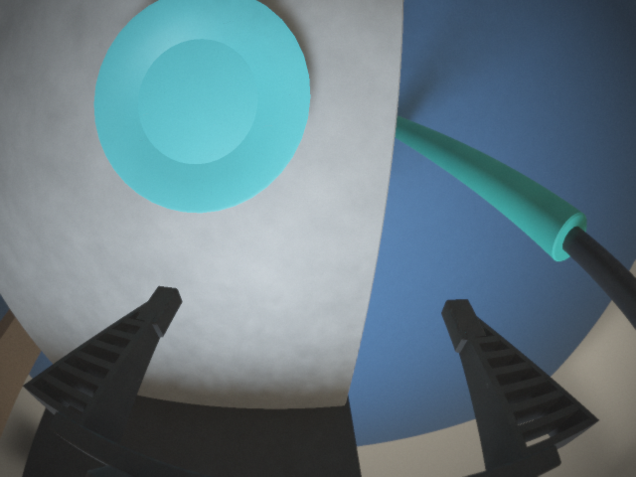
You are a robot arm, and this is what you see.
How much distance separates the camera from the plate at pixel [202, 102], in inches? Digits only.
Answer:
7.9
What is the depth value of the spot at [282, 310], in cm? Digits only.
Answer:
34.0
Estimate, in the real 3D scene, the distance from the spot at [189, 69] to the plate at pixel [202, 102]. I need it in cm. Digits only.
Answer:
3.3
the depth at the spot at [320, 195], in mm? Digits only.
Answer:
262
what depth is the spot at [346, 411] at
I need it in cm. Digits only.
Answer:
50.2
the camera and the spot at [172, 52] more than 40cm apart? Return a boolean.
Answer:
false
